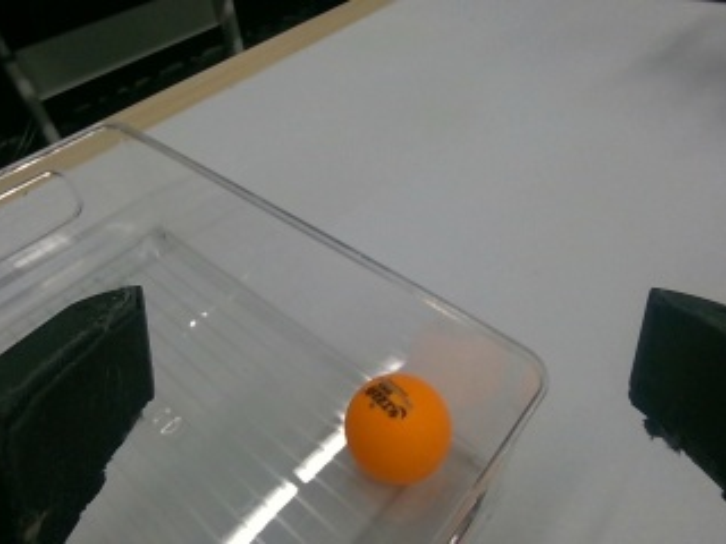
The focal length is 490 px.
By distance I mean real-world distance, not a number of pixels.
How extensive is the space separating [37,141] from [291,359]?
1.718m

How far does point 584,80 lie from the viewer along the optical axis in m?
0.441

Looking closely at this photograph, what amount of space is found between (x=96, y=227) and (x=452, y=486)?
27.4 cm

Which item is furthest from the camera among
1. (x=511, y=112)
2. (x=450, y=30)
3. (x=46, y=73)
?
(x=46, y=73)

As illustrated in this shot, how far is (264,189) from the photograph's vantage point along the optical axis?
359 mm

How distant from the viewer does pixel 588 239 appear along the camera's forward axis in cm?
29.9

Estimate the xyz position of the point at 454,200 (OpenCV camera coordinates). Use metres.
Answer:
(0.062, -0.048, 0.334)

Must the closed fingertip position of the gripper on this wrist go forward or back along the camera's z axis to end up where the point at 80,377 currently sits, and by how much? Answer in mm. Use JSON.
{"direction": "back", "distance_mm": 49}

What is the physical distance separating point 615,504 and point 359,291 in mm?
131

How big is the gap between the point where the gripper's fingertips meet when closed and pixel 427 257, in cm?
18.7

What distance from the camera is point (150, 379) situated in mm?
84

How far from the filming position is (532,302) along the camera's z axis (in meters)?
0.268

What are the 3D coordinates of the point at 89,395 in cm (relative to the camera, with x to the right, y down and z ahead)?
(-3.8, 1.7, 6.7)

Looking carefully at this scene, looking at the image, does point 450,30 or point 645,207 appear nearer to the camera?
point 645,207

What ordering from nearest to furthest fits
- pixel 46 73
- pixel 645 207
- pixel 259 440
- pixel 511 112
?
1. pixel 259 440
2. pixel 645 207
3. pixel 511 112
4. pixel 46 73

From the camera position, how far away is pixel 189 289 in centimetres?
28.6

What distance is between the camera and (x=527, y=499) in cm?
19.7

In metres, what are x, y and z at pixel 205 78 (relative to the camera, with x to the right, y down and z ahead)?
(-0.173, -0.212, 0.532)

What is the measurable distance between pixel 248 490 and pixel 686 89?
45.3 centimetres

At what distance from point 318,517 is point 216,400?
0.246 feet

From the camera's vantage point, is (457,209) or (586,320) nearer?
(586,320)

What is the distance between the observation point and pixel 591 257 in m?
0.288

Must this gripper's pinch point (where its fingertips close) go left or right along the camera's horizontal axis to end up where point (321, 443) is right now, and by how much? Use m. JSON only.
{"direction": "left", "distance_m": 0.024}

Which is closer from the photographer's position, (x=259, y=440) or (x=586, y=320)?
(x=259, y=440)

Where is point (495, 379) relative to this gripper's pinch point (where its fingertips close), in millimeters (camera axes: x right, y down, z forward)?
(37, 27, 46)

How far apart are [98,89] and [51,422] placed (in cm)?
226.7

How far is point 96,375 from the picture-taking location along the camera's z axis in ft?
0.225
